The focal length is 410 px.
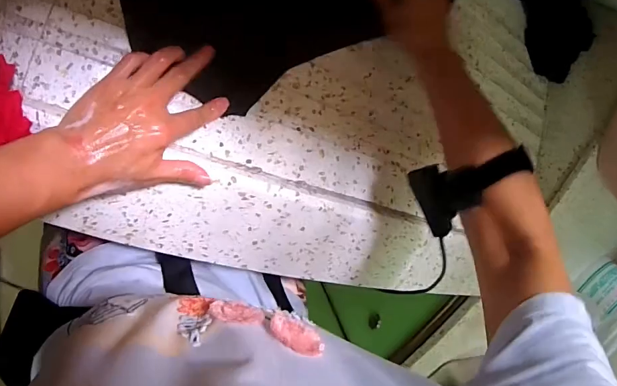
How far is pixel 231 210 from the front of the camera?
0.385 m

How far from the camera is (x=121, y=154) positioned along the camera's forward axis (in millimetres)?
279

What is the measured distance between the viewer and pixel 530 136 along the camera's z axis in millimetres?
635

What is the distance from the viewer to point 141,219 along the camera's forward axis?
358mm

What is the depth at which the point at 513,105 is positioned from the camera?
60.0 centimetres

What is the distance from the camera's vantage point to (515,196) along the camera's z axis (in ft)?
1.000

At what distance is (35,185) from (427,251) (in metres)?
0.458

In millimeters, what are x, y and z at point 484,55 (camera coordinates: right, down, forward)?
(264, -197, 547)

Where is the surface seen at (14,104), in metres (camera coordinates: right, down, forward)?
(-0.220, -0.060, 0.246)

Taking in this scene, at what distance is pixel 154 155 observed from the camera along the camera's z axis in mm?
299

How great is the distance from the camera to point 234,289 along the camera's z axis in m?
0.441

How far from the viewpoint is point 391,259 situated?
0.513 metres

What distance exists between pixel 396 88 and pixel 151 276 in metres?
0.345

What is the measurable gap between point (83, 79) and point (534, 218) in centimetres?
38.7

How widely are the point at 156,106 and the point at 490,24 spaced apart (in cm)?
51.0

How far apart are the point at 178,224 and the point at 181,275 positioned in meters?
0.059

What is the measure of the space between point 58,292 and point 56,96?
205mm

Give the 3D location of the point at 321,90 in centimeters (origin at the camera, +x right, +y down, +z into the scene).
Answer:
(1.4, -10.7, 42.0)
